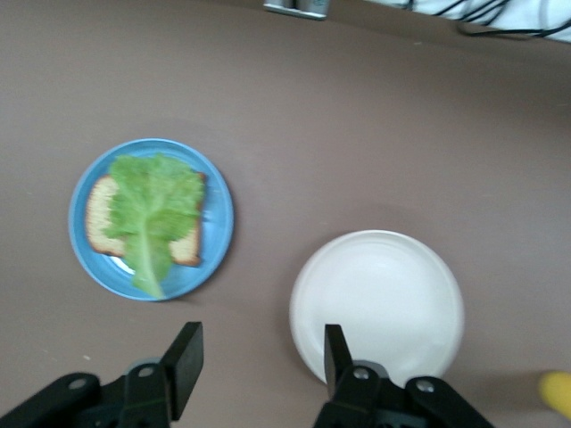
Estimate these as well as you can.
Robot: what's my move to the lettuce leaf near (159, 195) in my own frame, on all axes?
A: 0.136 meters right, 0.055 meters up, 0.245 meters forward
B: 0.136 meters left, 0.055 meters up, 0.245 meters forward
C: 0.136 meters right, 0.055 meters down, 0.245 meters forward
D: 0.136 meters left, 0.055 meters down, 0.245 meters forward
B: 0.136 meters left, 0.055 meters up, 0.245 meters forward
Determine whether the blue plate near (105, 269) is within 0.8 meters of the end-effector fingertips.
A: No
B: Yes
B: Yes
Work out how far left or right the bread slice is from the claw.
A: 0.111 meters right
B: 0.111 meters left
B: 0.111 meters left
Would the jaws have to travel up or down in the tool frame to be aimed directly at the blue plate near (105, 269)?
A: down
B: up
A: down
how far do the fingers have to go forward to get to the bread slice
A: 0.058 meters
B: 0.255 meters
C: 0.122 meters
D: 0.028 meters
B: 0.255 meters
